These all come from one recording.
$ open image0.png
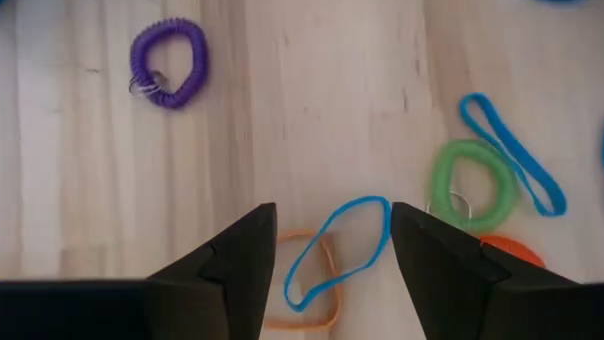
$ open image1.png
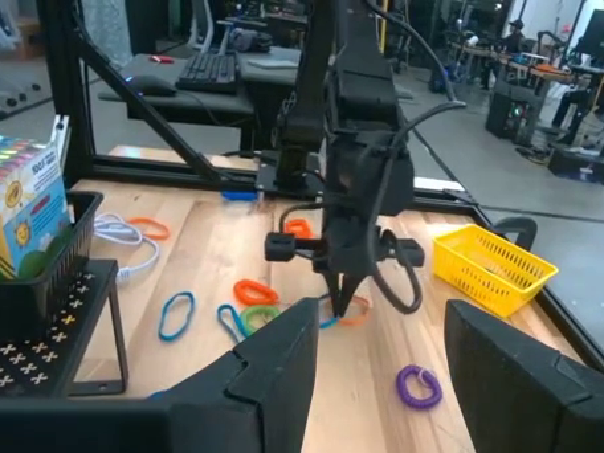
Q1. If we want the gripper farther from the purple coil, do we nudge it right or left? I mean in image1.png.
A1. Left.

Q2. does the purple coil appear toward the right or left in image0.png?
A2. Left.

